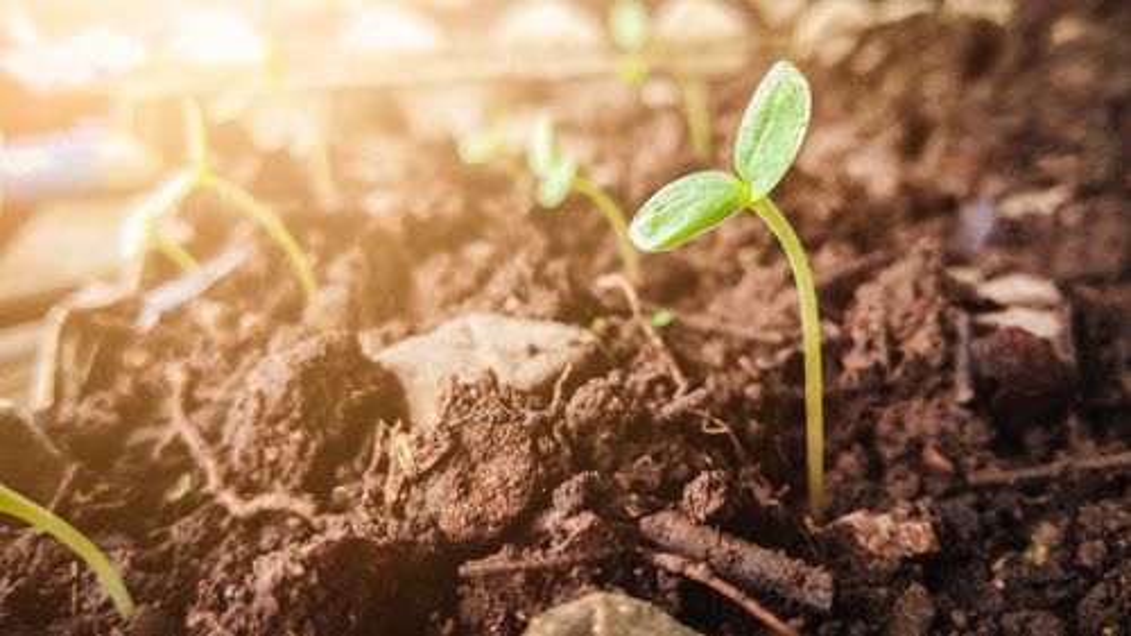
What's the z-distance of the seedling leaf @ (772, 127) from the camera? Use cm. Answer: 15.7cm.
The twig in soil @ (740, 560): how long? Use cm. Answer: 2.9cm.
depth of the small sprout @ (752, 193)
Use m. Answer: 0.155m.
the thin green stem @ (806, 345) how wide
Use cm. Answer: 0.3cm.
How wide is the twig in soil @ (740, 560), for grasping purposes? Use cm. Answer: 0.6cm.
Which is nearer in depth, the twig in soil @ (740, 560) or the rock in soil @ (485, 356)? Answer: The twig in soil.
